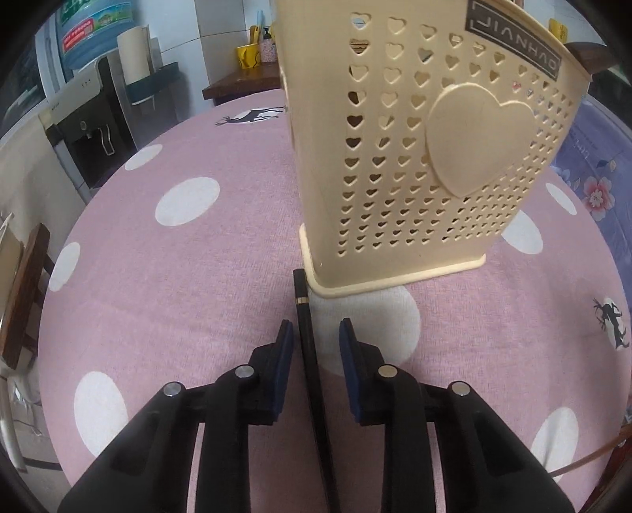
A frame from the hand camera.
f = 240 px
- Can you tell how far the point at x=220, y=332 is from the camera? Report lengths in millimeters.
- The point at x=220, y=332 lies at roughly 129 mm from the camera.
- Is the point at x=423, y=195 further away from the camera than the point at x=474, y=223? (Y/N)
- N.
- Figure out whether the point at x=337, y=399 or the point at x=228, y=285 is nearer the camera.
- Looking at the point at x=228, y=285 and the point at x=337, y=399, the camera sits closer to the point at x=337, y=399.
- Tell me the distance from the camera to the point at x=352, y=252. Report lengths in millimeters.
- Looking through the camera, the point at x=352, y=252 is about 113 mm away.
- Where along the depth axis is the point at x=382, y=454, counting from the camera? Report lengths in millimeters.
- The image puts the point at x=382, y=454 at a depth of 89 mm.
- How long would a straight line from the point at x=352, y=252 to the point at x=228, y=285 be? Report lengths in millimeters.
- The point at x=352, y=252 and the point at x=228, y=285 are 84 mm apart.
